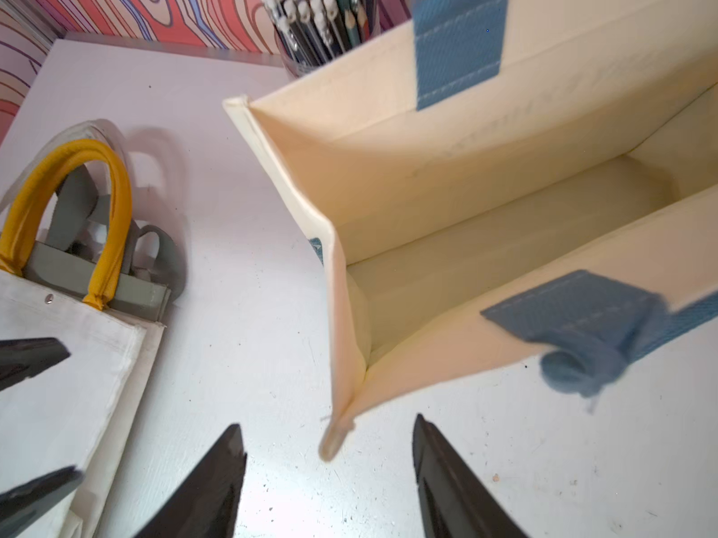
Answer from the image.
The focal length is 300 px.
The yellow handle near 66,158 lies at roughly 0.346 m from the camera.
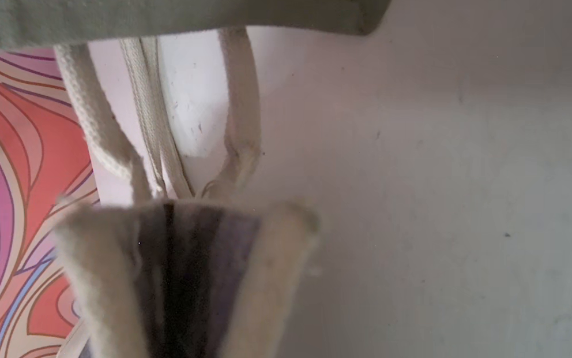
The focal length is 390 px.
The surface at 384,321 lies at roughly 0.209 m from the camera.
